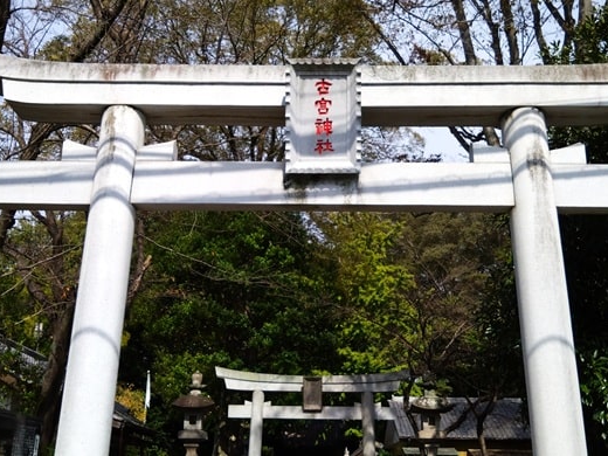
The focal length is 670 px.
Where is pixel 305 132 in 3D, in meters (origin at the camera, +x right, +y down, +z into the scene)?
(0.02, -0.81, 5.68)

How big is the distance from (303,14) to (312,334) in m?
7.90

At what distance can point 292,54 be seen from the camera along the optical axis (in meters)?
12.9

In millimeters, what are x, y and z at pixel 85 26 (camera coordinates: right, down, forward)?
(-3375, -3126, 10522)

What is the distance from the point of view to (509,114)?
18.9 ft

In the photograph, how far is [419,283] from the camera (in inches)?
930

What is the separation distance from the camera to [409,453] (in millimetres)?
11954

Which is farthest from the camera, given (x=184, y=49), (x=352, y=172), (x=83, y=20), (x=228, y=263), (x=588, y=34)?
(x=228, y=263)

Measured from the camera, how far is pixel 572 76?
18.6 feet

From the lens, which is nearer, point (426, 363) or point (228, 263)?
point (426, 363)

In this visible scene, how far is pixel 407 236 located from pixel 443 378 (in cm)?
1269

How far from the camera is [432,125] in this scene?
19.9ft

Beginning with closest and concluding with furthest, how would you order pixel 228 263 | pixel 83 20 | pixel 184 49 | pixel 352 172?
pixel 352 172 → pixel 83 20 → pixel 184 49 → pixel 228 263

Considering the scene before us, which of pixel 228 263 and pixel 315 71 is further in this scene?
pixel 228 263

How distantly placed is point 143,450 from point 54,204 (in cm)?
1489

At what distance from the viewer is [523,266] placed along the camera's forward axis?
17.3 ft

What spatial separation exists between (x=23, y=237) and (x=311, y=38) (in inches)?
287

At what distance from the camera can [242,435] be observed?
22.0m

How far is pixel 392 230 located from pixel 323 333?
407cm

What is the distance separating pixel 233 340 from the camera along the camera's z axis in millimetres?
17344

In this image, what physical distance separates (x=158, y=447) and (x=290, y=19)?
42.9ft

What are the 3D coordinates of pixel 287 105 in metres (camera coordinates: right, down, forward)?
(-0.14, -1.04, 5.70)

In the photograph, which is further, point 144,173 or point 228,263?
point 228,263
